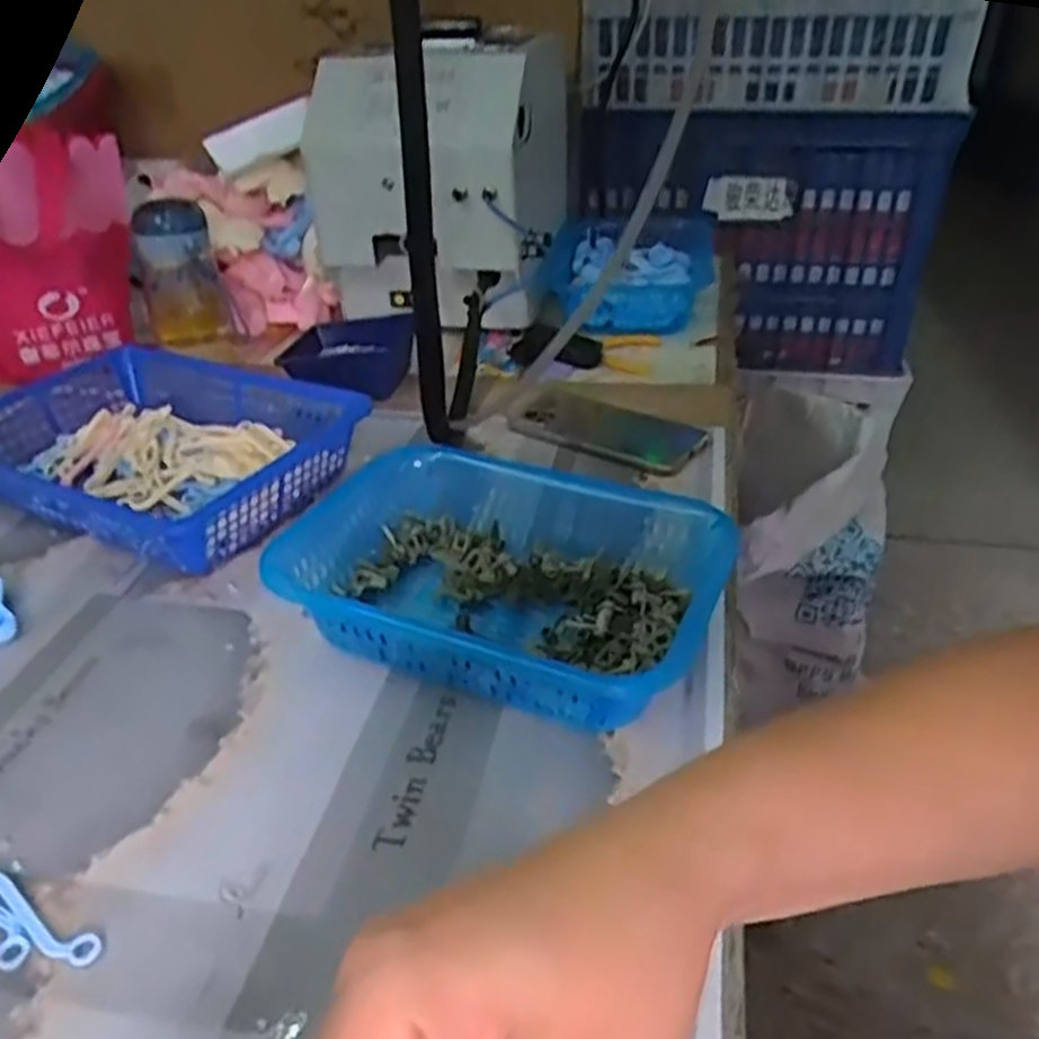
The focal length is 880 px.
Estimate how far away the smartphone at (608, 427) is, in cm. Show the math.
Edges: (512, 409), (691, 459)
True span parallel to the image plane ≈ 16.1 cm
Span in pixels = √((691 - 512)² + (459 - 409)²) = 186 px
Distance = focal length × true span / span in pixels = 880 × 16.1 / 186 = 76.2 cm
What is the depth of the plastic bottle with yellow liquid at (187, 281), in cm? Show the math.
Edges: (162, 198), (196, 343)
True span parallel to the image plane ≈ 15.3 cm
Span in pixels = √((196 - 162)² + (343 - 198)²) = 149 px
Distance = focal length × true span / span in pixels = 880 × 15.3 / 149 = 90.4 cm
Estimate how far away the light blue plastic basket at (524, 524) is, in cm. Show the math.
Edges: (285, 527), (697, 654)
True span parallel to the image plane ≈ 26.6 cm
Span in pixels = √((697 - 285)² + (654 - 527)²) = 431 px
Distance = focal length × true span / span in pixels = 880 × 26.6 / 431 = 54.3 cm
